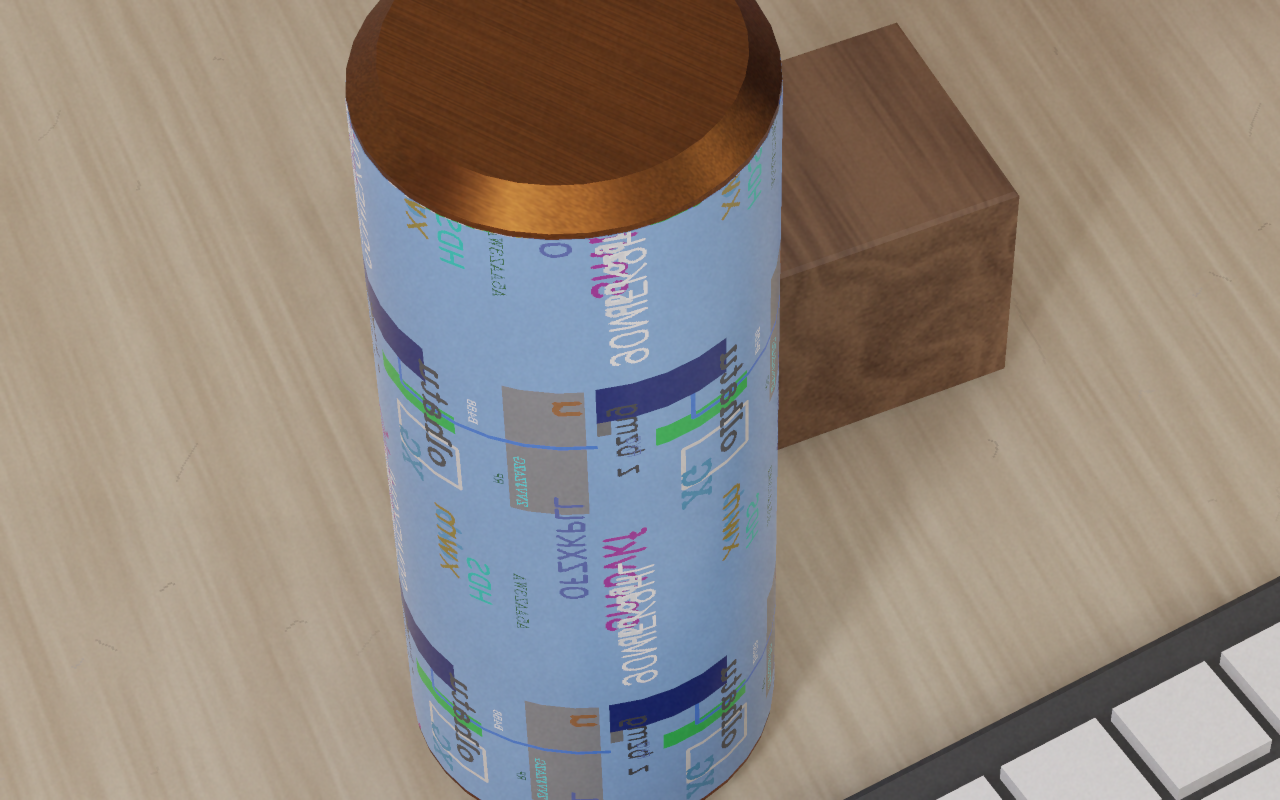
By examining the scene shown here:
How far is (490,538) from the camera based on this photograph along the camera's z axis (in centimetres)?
48.1

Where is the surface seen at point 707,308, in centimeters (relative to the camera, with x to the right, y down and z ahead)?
(0.8, -1.1, 45.3)

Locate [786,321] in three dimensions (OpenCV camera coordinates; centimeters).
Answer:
(2.2, -1.2, 55.6)

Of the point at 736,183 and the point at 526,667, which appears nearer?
the point at 736,183

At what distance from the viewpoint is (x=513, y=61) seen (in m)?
0.45

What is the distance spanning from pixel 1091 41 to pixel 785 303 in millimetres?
111

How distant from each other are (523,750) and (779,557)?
67 mm

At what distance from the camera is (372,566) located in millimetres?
566

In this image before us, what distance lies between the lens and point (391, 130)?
0.44 metres

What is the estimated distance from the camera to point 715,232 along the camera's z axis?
0.44 metres

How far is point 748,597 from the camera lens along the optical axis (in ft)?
1.67

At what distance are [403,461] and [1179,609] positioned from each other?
0.14 m

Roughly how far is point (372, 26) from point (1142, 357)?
7.16 inches

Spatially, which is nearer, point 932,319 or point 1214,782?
point 1214,782

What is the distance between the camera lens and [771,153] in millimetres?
449

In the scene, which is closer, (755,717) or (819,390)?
(755,717)

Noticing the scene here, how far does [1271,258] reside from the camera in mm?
604

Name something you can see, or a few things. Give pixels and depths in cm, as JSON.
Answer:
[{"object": "can", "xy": [577, 380], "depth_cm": 45.3}]
